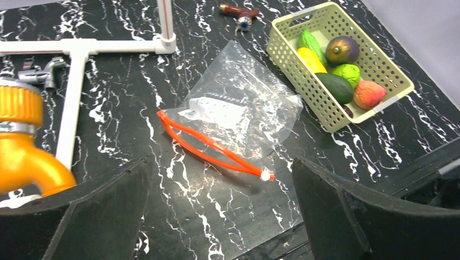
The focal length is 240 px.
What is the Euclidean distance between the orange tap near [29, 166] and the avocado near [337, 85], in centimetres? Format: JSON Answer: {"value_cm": 49.8}
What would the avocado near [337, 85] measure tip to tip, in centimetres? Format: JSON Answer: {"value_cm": 7.3}
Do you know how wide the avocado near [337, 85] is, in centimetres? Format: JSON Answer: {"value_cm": 4.1}
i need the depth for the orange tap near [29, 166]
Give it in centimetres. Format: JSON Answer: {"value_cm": 14.3}
